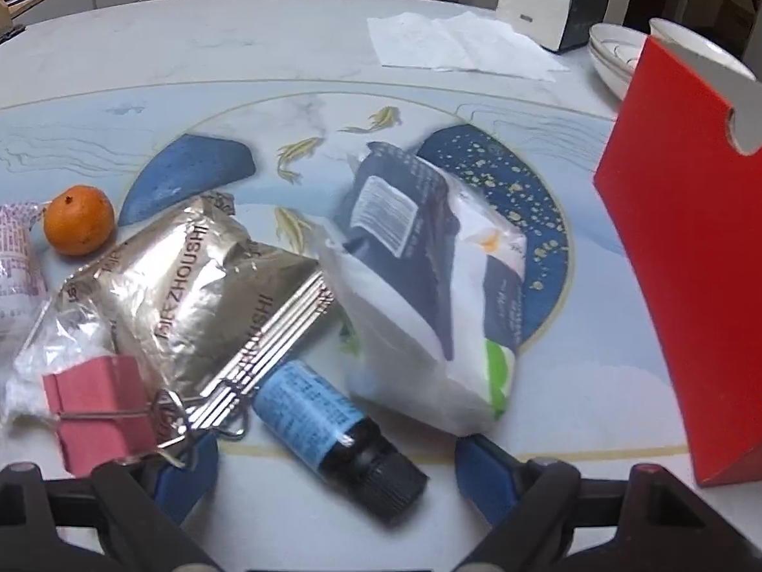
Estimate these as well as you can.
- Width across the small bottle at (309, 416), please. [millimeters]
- 23 mm.
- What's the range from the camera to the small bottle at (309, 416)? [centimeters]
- 15 cm.
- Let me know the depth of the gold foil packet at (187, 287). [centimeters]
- 17 cm.
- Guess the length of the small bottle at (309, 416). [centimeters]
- 6 cm.
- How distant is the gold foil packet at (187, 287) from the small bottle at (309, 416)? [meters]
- 0.07 m.
